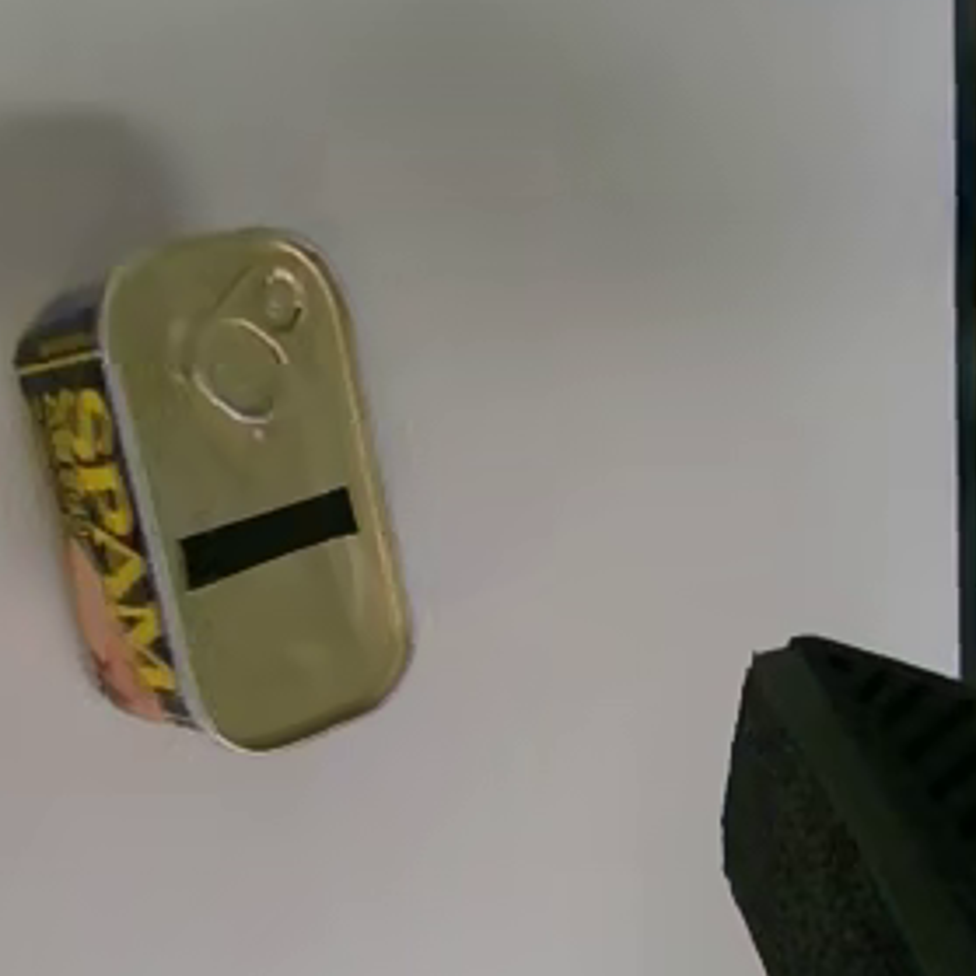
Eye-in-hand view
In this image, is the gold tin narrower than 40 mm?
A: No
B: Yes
A
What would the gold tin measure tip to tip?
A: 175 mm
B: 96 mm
B
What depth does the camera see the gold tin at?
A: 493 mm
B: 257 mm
B
